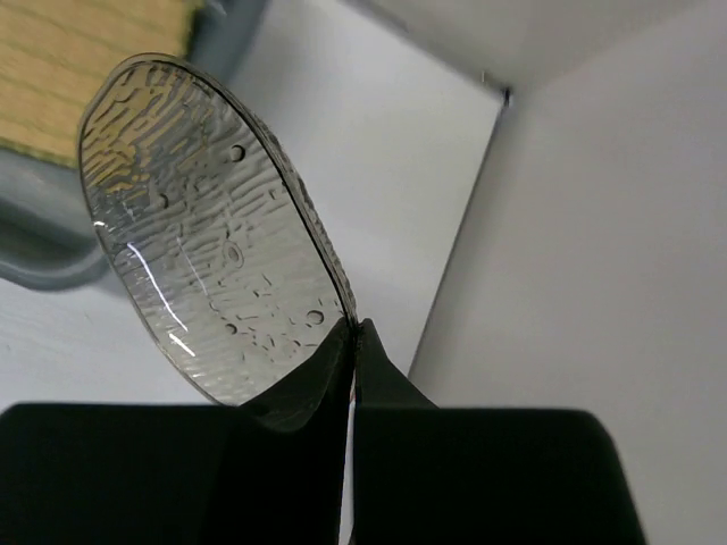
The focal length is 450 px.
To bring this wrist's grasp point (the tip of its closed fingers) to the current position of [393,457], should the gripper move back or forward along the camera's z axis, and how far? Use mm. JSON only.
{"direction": "back", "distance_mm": 118}

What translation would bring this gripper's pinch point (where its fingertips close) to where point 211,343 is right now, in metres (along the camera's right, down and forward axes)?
(-0.057, 0.010, 0.025)

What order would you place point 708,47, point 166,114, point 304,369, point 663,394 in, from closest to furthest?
point 304,369, point 166,114, point 663,394, point 708,47

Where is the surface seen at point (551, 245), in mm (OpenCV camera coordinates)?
(180, -24, 449)

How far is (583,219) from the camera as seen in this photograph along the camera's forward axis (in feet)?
1.382

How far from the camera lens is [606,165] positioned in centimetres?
41.9

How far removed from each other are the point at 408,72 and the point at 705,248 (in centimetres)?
41.5

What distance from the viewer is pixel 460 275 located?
23.06 inches

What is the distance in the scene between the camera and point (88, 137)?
0.505ft

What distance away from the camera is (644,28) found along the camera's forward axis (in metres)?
0.438

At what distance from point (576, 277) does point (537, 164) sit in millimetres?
180

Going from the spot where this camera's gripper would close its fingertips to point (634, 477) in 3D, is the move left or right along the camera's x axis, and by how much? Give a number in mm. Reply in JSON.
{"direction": "right", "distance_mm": 176}

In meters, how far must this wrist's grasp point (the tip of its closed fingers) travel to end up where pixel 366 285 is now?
0.410

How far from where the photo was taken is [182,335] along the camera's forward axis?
17.6 centimetres

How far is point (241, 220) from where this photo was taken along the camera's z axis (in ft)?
0.494

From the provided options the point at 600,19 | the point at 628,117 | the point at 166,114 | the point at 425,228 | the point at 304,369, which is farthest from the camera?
the point at 425,228

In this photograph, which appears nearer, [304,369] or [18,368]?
[304,369]

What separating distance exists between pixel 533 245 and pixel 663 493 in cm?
26.3

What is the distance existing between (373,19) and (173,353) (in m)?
0.530

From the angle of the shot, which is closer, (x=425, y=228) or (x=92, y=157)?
(x=92, y=157)

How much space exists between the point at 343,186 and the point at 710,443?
0.426m

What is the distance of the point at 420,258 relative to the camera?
0.586m

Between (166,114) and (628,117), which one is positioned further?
(628,117)

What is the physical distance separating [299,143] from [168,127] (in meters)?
0.400

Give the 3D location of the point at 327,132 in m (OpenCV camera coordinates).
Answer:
(-0.056, -0.167, 0.544)

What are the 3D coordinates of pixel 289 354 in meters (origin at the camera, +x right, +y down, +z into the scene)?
(-0.032, 0.032, 0.167)

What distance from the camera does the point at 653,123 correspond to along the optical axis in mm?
383
